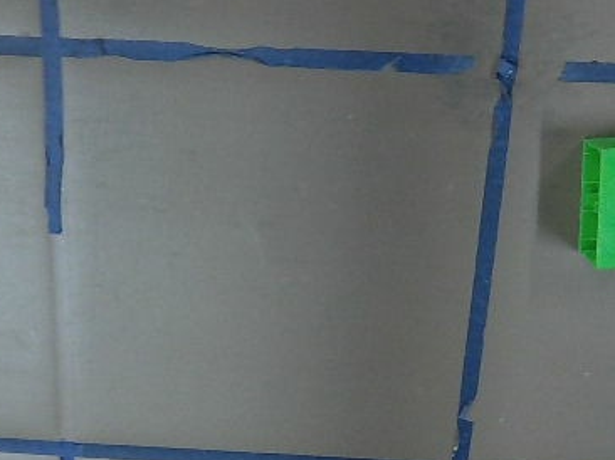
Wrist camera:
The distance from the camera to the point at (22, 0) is 41 cm.
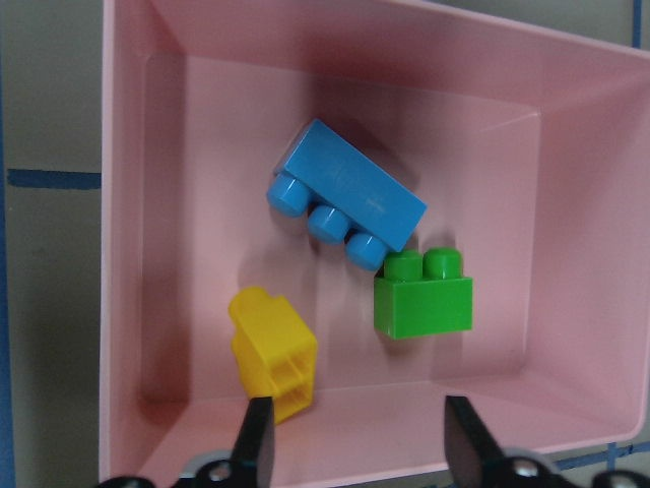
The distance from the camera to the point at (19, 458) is 28 cm.
